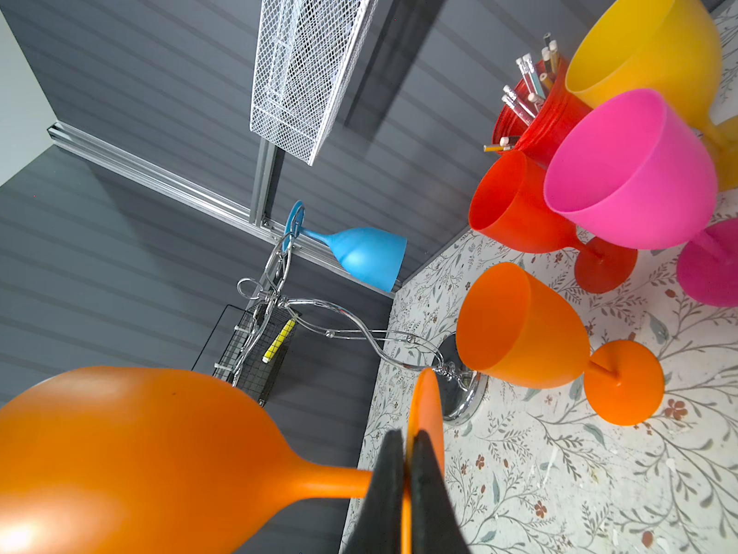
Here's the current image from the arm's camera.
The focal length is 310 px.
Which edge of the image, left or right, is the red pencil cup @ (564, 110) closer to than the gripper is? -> right
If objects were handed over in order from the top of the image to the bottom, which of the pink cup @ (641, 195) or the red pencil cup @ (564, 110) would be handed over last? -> the pink cup
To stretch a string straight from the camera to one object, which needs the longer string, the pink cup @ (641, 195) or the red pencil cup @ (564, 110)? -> the red pencil cup
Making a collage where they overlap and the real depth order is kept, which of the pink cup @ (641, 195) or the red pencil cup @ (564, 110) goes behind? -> the red pencil cup
